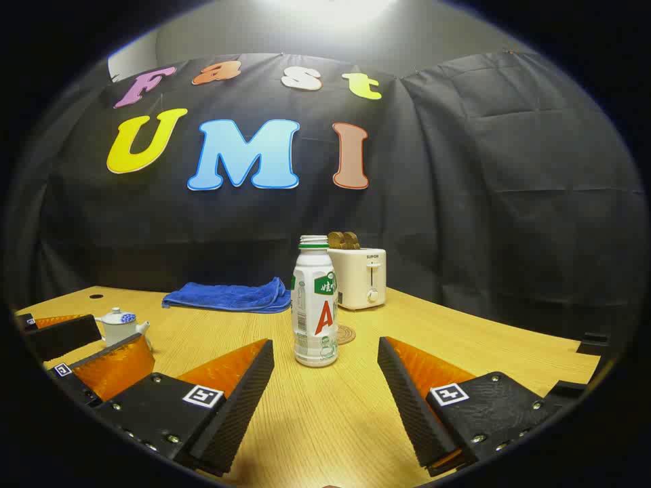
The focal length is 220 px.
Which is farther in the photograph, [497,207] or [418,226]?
[418,226]

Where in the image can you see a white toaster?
(359, 276)

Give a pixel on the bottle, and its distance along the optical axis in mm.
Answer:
(315,305), 262 mm

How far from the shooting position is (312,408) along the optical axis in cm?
17.1

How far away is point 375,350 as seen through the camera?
1.023 feet

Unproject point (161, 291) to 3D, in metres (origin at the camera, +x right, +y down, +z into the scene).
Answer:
(-0.553, 0.179, 0.559)

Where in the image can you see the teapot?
(119,325)

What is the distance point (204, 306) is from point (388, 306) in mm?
488

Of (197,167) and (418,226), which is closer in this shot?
(197,167)

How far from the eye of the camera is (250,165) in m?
0.617

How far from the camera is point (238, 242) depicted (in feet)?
2.056

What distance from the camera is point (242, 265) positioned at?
641mm

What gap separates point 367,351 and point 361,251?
10.50 inches

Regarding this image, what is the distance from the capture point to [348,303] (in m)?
0.514

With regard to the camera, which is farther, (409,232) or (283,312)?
(409,232)

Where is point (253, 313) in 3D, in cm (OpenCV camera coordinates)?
(-17.6, 19.2, 48.2)

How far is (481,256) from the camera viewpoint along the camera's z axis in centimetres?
62.1

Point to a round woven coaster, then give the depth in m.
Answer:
[345, 333], 0.378 m

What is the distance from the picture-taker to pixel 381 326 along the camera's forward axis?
0.417 metres

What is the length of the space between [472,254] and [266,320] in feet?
2.336

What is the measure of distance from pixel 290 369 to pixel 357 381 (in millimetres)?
97
